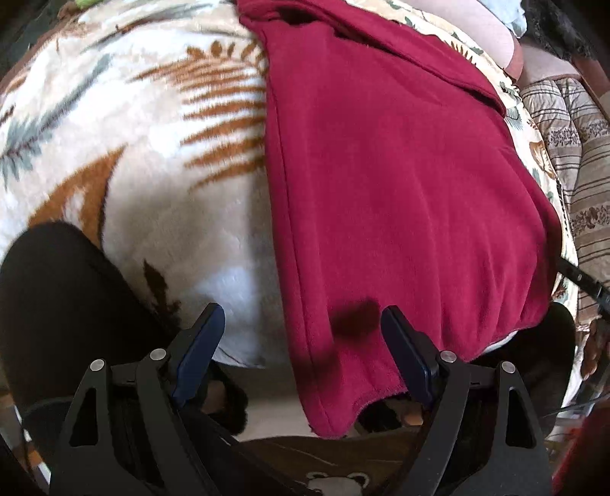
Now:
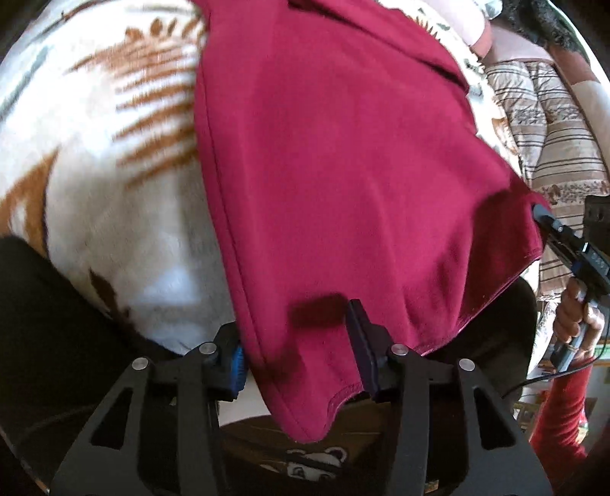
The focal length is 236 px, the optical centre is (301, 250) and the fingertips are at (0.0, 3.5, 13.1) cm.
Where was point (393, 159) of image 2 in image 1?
[439, 179]
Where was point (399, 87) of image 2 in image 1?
[442, 110]
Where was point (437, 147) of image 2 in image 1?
[480, 169]
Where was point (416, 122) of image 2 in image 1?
[459, 145]
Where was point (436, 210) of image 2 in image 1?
[480, 230]
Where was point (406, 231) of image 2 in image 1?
[449, 248]
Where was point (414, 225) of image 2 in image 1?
[457, 242]
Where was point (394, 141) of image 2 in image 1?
[439, 162]
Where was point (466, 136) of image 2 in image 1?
[507, 158]
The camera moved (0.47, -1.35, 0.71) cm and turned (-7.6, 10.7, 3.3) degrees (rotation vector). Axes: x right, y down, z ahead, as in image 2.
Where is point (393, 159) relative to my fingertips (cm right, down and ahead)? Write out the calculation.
In image 1: (439, 179)
Lens distortion: too large to triangulate
Depth ≈ 13.9 cm
Right of the camera ≈ 6.1 cm
Down from the camera ≈ -6.0 cm
Offset = (right, down, depth) − fingertips = (6.1, -6.0, 13.9) − (0.0, 3.5, 13.1) = (6.1, -9.5, 0.8) cm
Between the fingers? no
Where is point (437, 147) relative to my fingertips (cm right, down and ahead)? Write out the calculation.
In image 1: (480, 169)
Lens distortion: too large to triangulate
Depth ≈ 15.4 cm
Right of the camera ≈ 11.0 cm
Down from the camera ≈ -8.3 cm
Offset = (right, down, depth) − fingertips = (11.0, -8.3, 15.4) − (0.0, 3.5, 13.1) = (11.0, -11.8, 2.3) cm
Between the fingers? no
